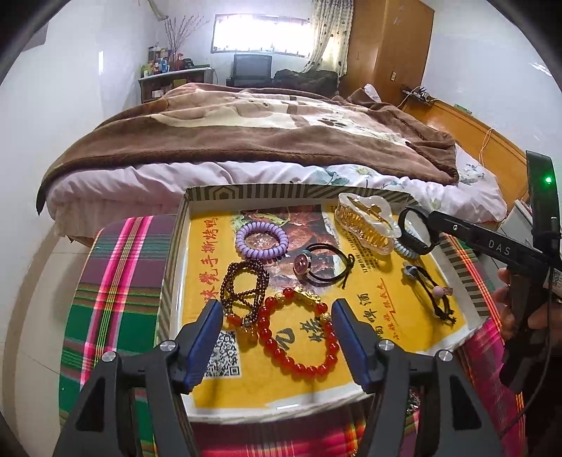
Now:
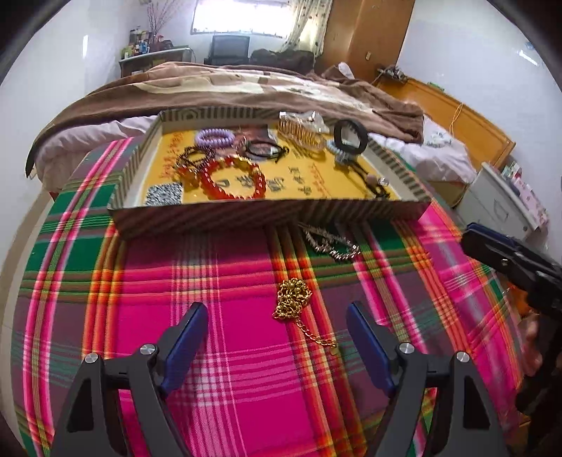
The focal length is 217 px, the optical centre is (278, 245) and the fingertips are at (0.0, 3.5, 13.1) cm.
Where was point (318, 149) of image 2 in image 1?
[385, 252]
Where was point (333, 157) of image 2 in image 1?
[400, 264]
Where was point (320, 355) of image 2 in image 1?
out of view
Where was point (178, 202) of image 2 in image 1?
[235, 369]
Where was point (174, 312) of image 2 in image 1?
out of view
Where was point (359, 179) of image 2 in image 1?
[425, 295]
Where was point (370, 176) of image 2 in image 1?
[436, 290]
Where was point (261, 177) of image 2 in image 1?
[333, 331]
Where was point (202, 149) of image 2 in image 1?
[250, 265]
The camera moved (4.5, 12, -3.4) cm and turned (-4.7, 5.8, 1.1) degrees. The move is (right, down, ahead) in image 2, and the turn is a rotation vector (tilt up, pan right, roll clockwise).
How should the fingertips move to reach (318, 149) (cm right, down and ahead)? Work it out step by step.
Same point in image 1: (385, 252)
Lens distortion: too large to triangulate
Depth ≈ 27.4 cm
Right of the camera ≈ 5.6 cm
Down from the camera ≈ -13.3 cm
From the fingertips = (right, down, depth) - fingertips = (5.6, -13.3, 27.4) - (0.0, 3.5, 13.1) = (5.6, -16.8, 14.3) cm
Between the fingers? no
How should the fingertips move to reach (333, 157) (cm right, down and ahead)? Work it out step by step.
Same point in image 1: (400, 264)
Lens distortion: too large to triangulate
Depth ≈ 28.3 cm
Right of the camera ≈ 7.8 cm
Down from the camera ≈ -12.6 cm
From the fingertips = (right, down, depth) - fingertips = (7.8, -12.6, 28.3) - (0.0, 3.5, 13.1) = (7.8, -16.1, 15.2) cm
Between the fingers? no
